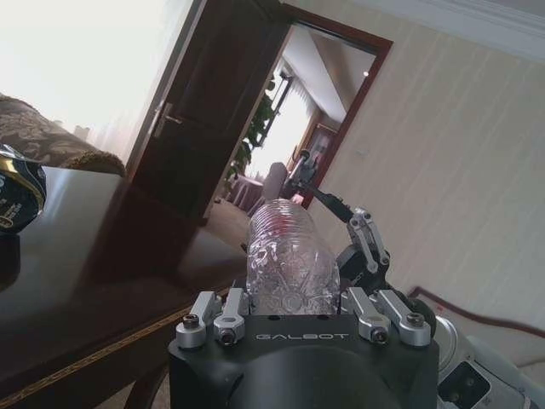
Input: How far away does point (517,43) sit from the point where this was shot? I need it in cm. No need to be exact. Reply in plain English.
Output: The z-distance from the camera to point (517,43) is 202 cm.
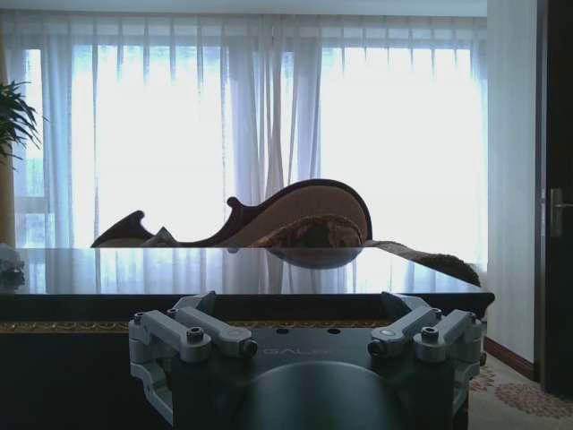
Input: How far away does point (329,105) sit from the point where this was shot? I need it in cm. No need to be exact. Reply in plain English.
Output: The z-distance from the camera to point (329,105) is 264 cm.
